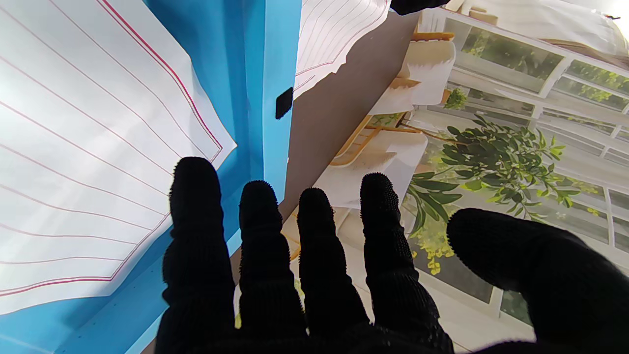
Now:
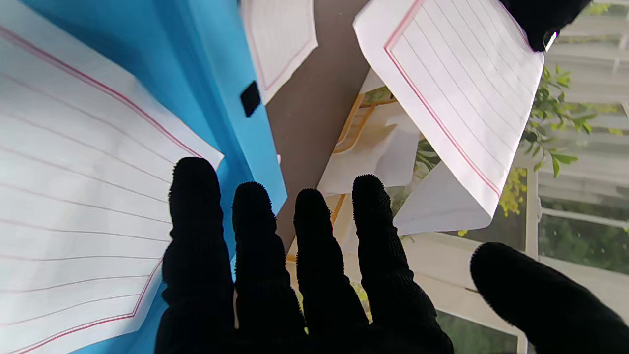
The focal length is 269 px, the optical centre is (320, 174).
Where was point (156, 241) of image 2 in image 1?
[153, 212]
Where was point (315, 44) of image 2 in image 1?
[344, 61]
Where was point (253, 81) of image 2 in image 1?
[291, 88]
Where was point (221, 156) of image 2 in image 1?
[234, 145]
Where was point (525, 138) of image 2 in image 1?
[510, 198]
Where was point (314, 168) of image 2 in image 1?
[310, 176]
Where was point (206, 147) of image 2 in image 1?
[224, 134]
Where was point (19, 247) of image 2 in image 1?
[42, 191]
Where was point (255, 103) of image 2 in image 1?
[287, 108]
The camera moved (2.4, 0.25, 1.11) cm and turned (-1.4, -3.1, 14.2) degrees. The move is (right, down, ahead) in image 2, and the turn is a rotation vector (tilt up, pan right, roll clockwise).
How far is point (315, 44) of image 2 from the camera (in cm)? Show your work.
In image 1: (344, 61)
Lens distortion: small
With the camera's turn undone = (344, 61) rotated by (1.4, 3.1, -14.2) degrees = (329, 49)
Disparity in x = 329 − 315 = 14 px
Pixels from centre = 329 − 320 = 9 px
Depth = (focal length × move right − pixels from centre × move ahead) ÷ disparity = (269 × 2.4 − 9 × 1.11) ÷ 14 = (645.6 − 9.99) ÷ 14 = 635.61 ÷ 14 = 45.4 cm
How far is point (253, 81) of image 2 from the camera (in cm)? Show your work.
In image 1: (291, 88)
Lens distortion: small
With the camera's turn undone = (291, 88) rotated by (1.4, 3.1, -14.2) degrees = (284, 89)
Disparity in x = 284 − 253 = 31 px
Pixels from centre = 284 − 320 = -36 px
Depth = (focal length × move right − pixels from centre × move ahead) ÷ disparity = (269 × 2.4 − (-36) × 1.11) ÷ 31 = (645.6 − (-39.96)) ÷ 31 = 685.56 ÷ 31 = 22.1 cm
